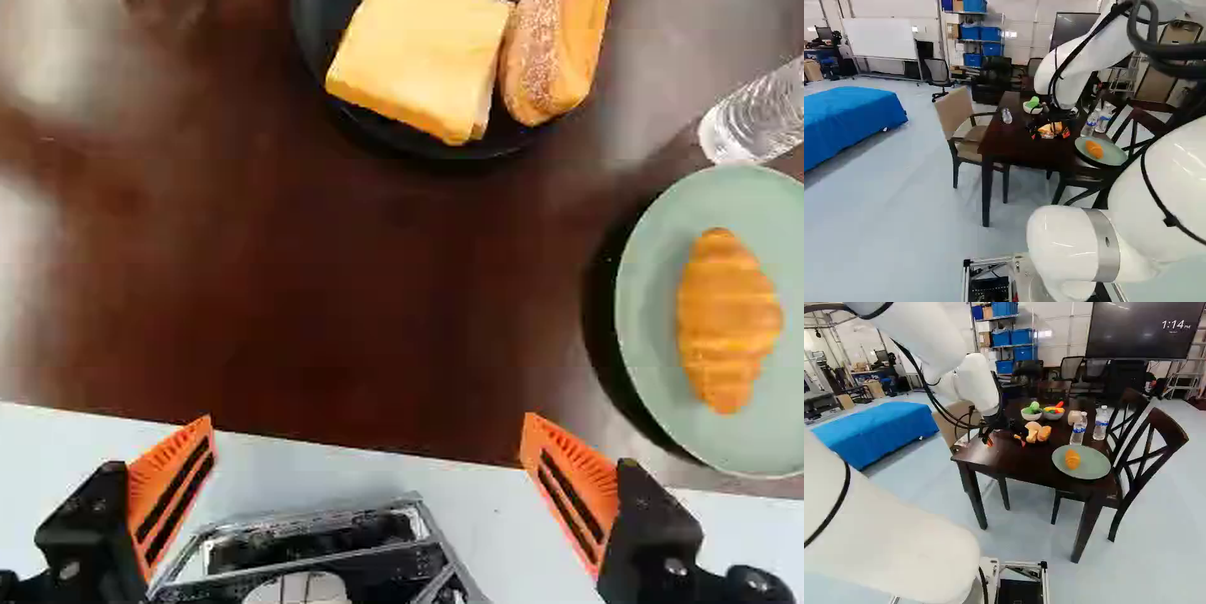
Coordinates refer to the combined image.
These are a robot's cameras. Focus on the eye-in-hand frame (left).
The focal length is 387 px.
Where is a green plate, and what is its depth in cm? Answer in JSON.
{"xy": [652, 308], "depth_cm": 30.7}
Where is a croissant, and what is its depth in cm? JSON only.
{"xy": [726, 322], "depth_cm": 28.2}
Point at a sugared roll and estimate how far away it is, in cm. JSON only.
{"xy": [557, 31], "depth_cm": 26.5}
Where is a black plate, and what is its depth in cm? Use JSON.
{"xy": [316, 2], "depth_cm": 30.6}
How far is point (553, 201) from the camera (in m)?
0.318
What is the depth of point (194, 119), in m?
0.298
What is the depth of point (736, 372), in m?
0.283
